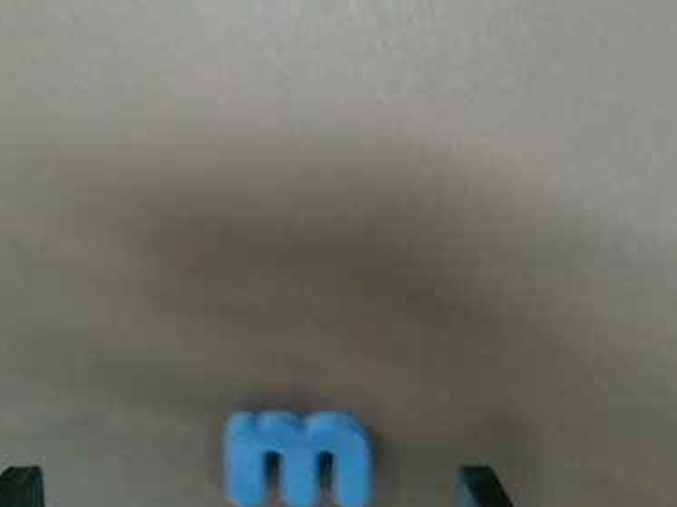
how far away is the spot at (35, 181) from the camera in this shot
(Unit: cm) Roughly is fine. ~17 cm.
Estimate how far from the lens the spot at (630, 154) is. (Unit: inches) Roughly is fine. ~7 in.
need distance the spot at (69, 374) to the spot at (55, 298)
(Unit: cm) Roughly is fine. ~2 cm.
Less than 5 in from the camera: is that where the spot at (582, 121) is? No.
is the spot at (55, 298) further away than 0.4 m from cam No.
